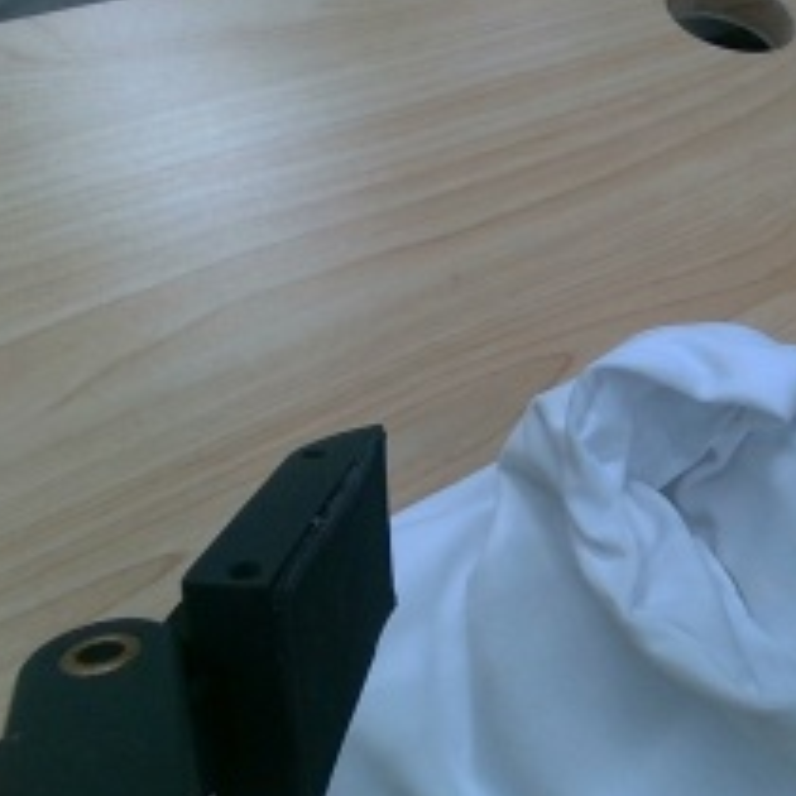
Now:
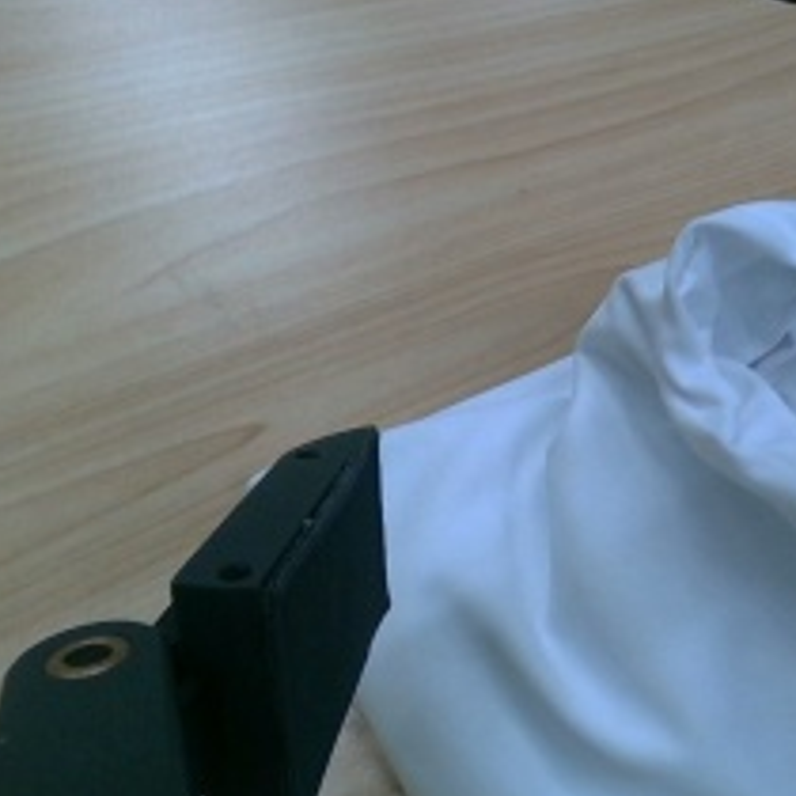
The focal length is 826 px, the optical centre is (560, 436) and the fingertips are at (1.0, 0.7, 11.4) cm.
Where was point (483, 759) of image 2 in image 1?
out of view
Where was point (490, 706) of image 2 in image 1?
out of view
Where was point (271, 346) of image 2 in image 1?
[192, 465]
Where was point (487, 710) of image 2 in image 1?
out of view
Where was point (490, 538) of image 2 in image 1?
[409, 676]
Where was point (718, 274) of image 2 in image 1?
[626, 405]
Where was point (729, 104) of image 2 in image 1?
[671, 165]
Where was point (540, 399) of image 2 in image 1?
[464, 515]
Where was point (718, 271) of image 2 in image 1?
[626, 402]
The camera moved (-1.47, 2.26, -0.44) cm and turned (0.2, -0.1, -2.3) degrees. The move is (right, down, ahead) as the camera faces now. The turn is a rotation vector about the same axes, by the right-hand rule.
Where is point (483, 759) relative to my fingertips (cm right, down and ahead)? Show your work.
Match in image 1: out of view, so can't triangulate
Estimated depth ≈ 13.1 cm
Right of the camera = (x − centre x) × depth / focal length = (483 − 560) × 13.1 / 826 = -1.2 cm
Down from the camera = (y − centre y) × depth / focal length = (759 − 436) × 13.1 / 826 = 5.1 cm
From the fingertips = (right, down, depth) − fingertips = (-1.2, 5.1, 13.1) − (1.0, 0.7, 11.4) = (-2.2, 4.4, 1.7) cm
Would the fingertips close on that exact spot? no
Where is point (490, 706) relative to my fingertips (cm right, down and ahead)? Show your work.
Match in image 1: out of view, so can't triangulate
Estimated depth ≈ 12.6 cm
Right of the camera = (x − centre x) × depth / focal length = (490 − 560) × 12.6 / 826 = -1.1 cm
Down from the camera = (y − centre y) × depth / focal length = (706 − 436) × 12.6 / 826 = 4.1 cm
From the fingertips = (right, down, depth) − fingertips = (-1.1, 4.1, 12.6) − (1.0, 0.7, 11.4) = (-2.1, 3.4, 1.2) cm
Would the fingertips close on that exact spot? no
